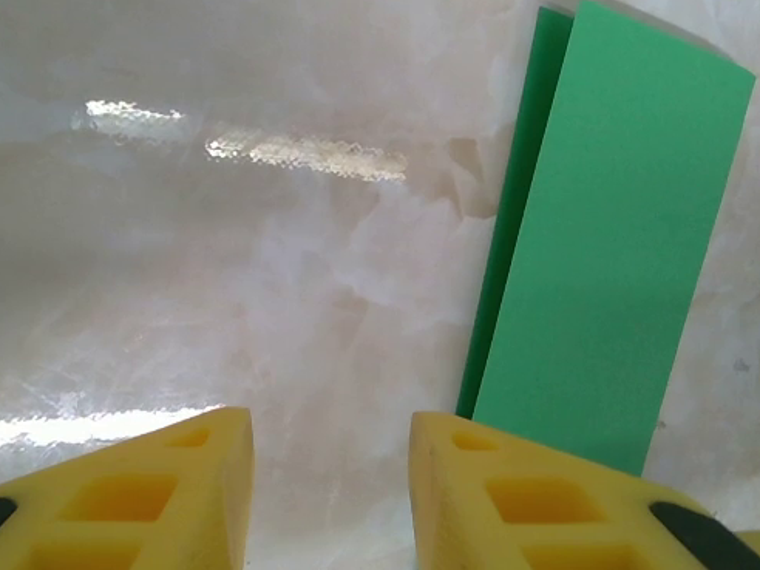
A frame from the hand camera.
[INFO] the green sheet at [641, 135] lateral position vs fingertips (centimeters; positive means right): 9
[INFO] remaining stroke from the jaw tips to the green sheet at [641, 135] (centimeters): 10
